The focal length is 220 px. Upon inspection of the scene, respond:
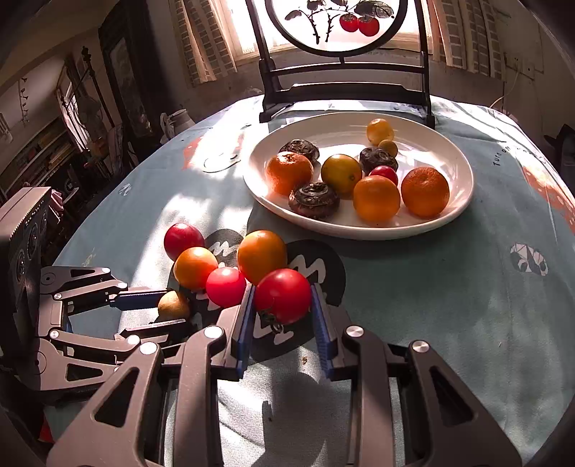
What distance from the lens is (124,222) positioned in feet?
0.922

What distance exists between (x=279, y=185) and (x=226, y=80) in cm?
124.7

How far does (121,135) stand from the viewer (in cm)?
136.6

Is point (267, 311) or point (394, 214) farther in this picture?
point (394, 214)

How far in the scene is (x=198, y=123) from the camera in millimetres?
547

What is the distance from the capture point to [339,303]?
14.2cm

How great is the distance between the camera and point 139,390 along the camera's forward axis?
1.68 inches

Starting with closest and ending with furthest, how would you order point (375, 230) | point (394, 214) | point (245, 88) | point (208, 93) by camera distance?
point (375, 230), point (394, 214), point (245, 88), point (208, 93)

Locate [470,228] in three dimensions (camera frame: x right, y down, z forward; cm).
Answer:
(16.6, -0.5, 14.6)

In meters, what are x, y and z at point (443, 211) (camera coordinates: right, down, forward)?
(0.135, -0.020, 0.153)

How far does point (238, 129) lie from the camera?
0.424 metres

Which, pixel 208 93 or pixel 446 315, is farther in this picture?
pixel 208 93

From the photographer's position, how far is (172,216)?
0.843 ft

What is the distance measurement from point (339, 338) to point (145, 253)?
234 mm

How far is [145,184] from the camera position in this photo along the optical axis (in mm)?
342

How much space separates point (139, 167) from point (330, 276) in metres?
0.486

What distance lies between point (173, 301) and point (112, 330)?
0.100 metres

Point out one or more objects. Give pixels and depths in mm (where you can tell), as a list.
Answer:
- round table [449,305]: 116 mm
- dark-framed ornamental screen [341,21]
- pale blue printed tablecloth [449,287]: 124 mm
